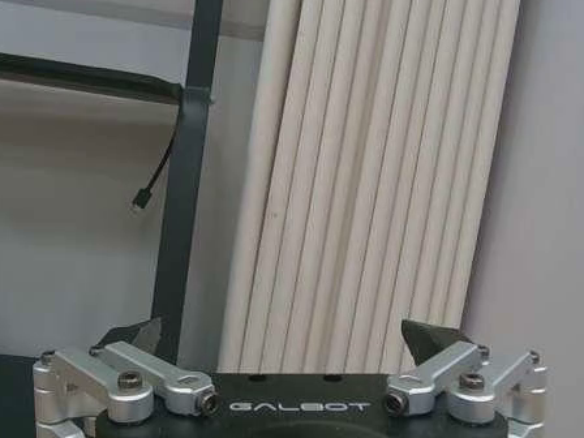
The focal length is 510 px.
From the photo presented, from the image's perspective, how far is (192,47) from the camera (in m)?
0.746

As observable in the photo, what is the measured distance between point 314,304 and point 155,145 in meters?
0.385

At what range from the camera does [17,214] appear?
0.866 meters

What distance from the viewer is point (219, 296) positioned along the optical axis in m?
0.935

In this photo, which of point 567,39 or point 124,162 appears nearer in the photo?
point 567,39

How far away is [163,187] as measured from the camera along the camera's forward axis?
34.99 inches

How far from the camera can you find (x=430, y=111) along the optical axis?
0.769 meters

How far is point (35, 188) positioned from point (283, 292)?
0.472 metres

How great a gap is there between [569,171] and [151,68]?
2.125ft

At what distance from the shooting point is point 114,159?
0.869 m

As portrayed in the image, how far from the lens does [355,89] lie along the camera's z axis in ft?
2.468

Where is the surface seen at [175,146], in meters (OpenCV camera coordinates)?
(-0.149, -0.092, 0.638)

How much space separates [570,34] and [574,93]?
0.085 meters

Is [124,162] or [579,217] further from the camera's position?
[124,162]

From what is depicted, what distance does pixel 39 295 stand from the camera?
89.7cm

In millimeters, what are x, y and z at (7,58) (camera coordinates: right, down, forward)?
(-319, -181, 543)

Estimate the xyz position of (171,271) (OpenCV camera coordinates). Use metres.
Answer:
(-0.157, 0.068, 0.650)

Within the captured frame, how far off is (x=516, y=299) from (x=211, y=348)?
0.528 meters

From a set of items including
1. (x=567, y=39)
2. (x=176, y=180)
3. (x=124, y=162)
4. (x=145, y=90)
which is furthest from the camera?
(x=124, y=162)

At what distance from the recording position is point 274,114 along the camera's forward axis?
760 mm

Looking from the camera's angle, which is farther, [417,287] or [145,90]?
[417,287]

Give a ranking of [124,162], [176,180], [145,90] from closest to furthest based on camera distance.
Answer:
[145,90]
[176,180]
[124,162]

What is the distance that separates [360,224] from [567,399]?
13.61 inches
